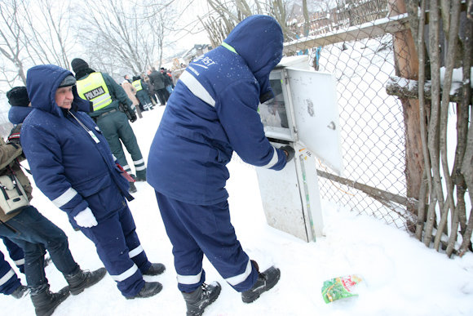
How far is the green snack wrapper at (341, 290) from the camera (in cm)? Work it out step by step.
Edge pixels: (321, 292), (361, 280)
Real size ≈ 29.1 cm
Size in pixels = √((361 − 321)² + (292 − 280)²) = 42 px
Focal length ≈ 270 px
Distance = focal length × real size ÷ size in pixels = 270 × 29.1 ÷ 42 = 187.1 cm
